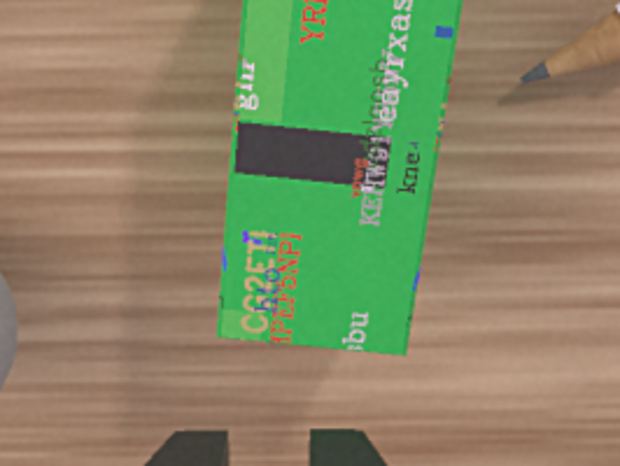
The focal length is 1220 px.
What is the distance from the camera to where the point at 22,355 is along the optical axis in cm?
24.1

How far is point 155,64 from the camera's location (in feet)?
0.694

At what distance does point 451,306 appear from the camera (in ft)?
0.763

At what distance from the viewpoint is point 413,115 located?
6.90 inches

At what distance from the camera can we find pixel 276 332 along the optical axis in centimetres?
19.3

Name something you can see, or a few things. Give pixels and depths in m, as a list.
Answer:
- box [339,117]: 0.176 m

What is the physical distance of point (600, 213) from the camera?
8.76 inches
